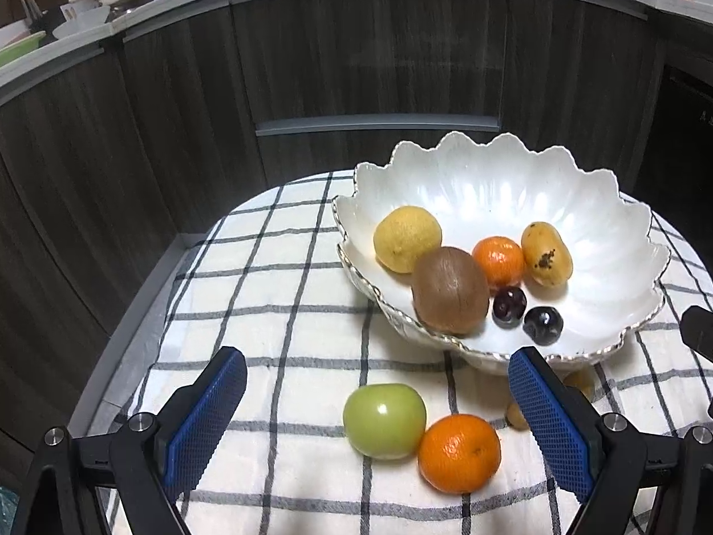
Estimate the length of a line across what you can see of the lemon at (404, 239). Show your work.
Actual span ≈ 5.7 cm
Edges: (379, 263), (431, 214)
Apparent span = √((431 − 379)² + (263 − 214)²) = 71 px
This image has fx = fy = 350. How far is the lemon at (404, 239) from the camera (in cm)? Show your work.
Depth = focal length × actual span / apparent span = 350 × 5.7 / 71 = 28.1 cm
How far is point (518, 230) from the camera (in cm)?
34.5
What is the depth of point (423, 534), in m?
0.152
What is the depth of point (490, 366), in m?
0.183
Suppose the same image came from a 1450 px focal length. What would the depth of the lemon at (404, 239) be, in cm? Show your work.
Depth = focal length × actual span / apparent span = 1450 × 5.7 / 71 = 116.4 cm
